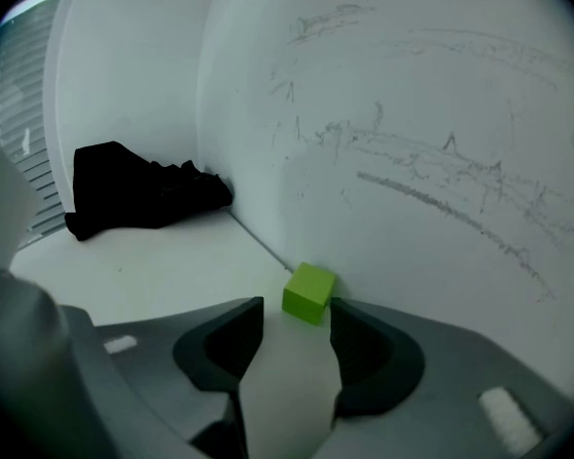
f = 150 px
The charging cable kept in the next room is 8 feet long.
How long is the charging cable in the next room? The charging cable is 8 feet long.
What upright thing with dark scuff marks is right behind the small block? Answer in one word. Wall
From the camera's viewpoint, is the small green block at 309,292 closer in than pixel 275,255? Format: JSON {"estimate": true}
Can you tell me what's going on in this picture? A gripper with dark-tipped fingers is reaching toward a small green block on a white surface beside a scuffed white wall, with a crumpled black cloth-like item farther back.
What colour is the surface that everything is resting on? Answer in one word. White
